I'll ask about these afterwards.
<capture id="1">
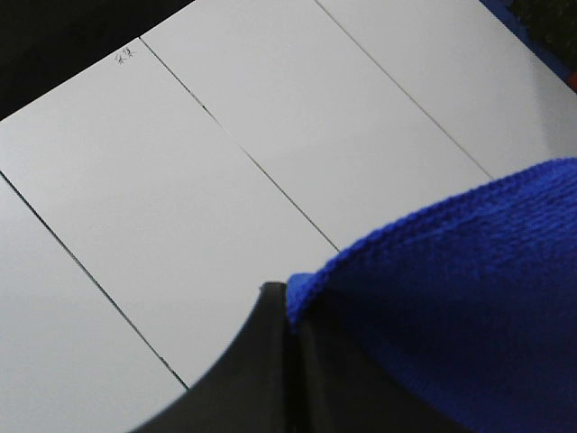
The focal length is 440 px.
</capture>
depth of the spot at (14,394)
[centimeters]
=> 79.0
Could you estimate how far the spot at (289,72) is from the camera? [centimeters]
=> 107.2
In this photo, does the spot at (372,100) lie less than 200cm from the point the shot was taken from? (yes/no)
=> Yes
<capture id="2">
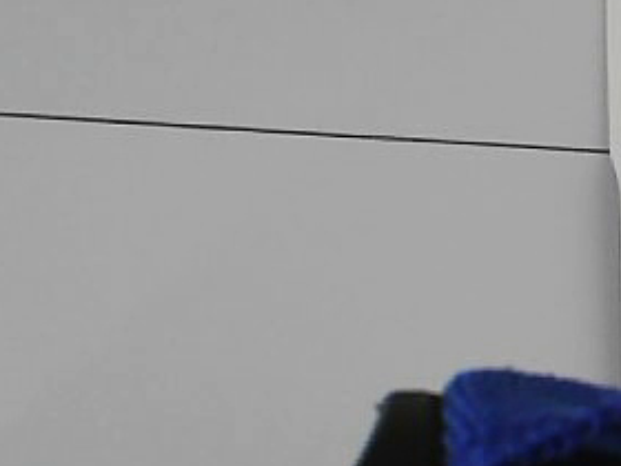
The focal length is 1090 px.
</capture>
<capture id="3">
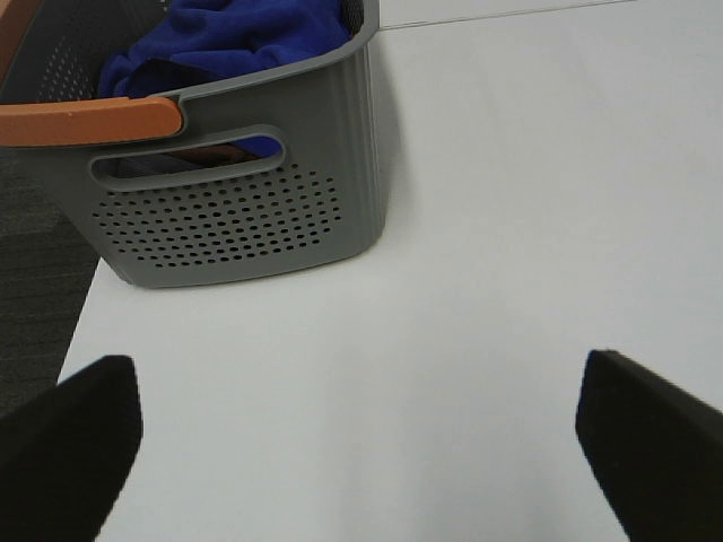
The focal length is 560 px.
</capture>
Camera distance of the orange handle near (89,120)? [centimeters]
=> 31.0
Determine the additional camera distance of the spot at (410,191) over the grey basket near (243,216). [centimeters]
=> 11.4
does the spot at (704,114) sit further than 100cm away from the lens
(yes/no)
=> No
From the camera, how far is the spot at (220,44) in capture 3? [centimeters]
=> 51.9
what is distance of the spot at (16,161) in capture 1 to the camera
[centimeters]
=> 89.4
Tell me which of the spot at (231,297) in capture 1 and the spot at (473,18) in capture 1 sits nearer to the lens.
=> spot at (231,297) in capture 1
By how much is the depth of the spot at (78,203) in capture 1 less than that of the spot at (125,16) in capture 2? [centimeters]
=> 25.3
